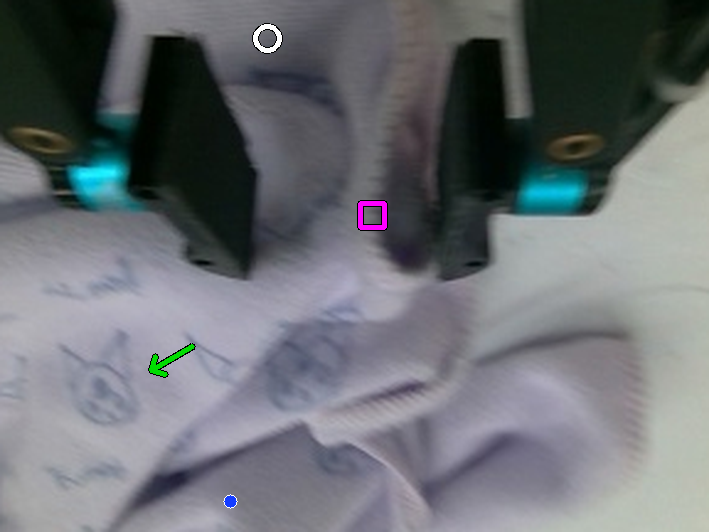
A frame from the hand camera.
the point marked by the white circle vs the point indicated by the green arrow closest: The point marked by the white circle.
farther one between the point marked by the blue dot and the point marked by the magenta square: The point marked by the blue dot.
